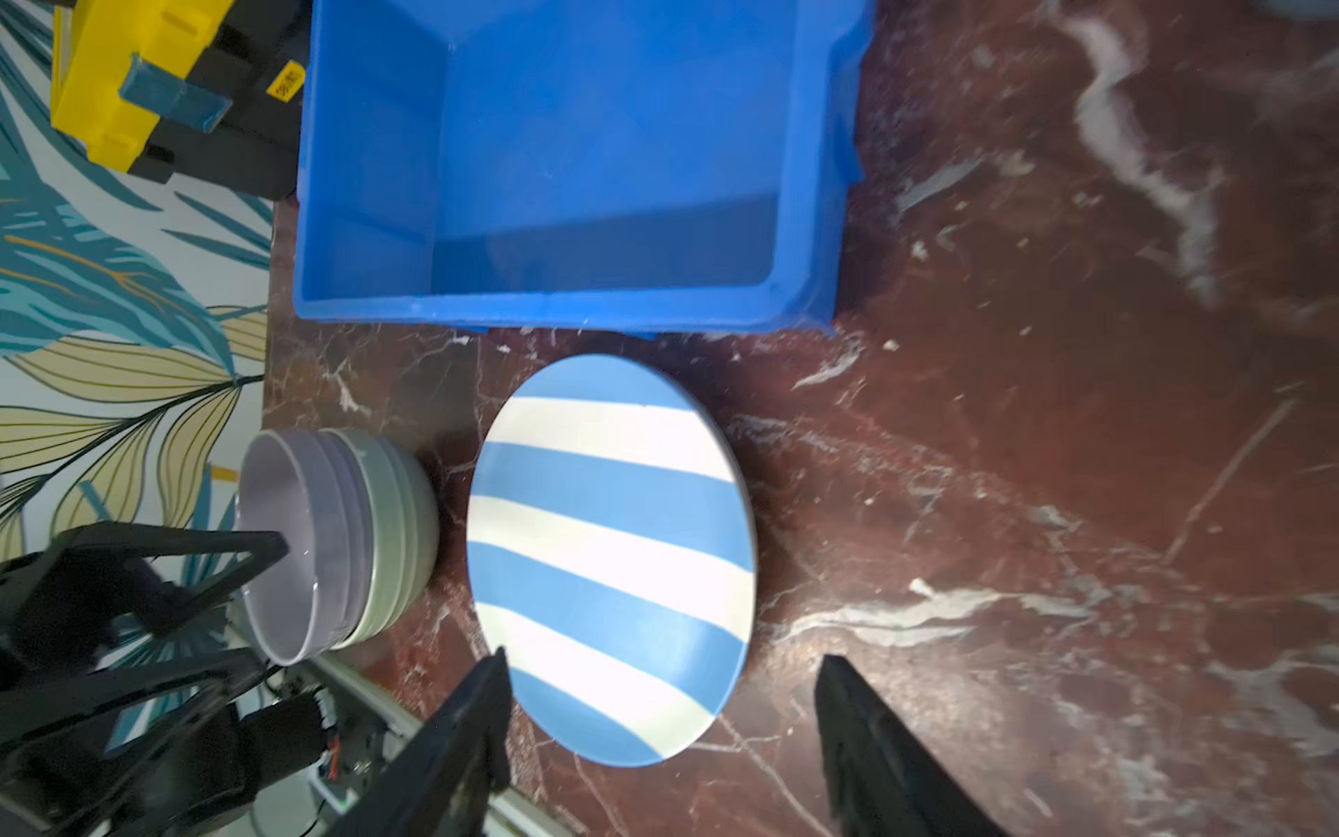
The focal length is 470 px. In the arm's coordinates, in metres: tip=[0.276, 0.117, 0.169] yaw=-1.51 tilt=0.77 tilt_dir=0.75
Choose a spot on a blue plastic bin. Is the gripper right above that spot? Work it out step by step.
Blue plastic bin: pixel (569, 164)
Spot straight below the gripper: (826, 549)
Gap right in the picture ≈ -0.152 m
Gap up in the picture ≈ 0.225 m
Picture right, in the arm's axes = (cos(yaw), sin(yaw)) = (cos(-1.51), sin(-1.51)) = (0.061, -0.998)
Picture up, in the arm's axes = (-sin(yaw), cos(yaw)) = (0.998, 0.061)
Move = gap right × picture right + gap up × picture up = -0.152 × (0.061, -0.998) + 0.225 × (0.998, 0.061) = (0.215, 0.165) m
Goal = tip + move = (0.276, 0.117) + (0.215, 0.165) = (0.491, 0.282) m
Length of the move = √(0.215² + 0.165²) = 0.271 m
Lined up (within 0.02 m)? 0.271 ≥ 0.02, so no
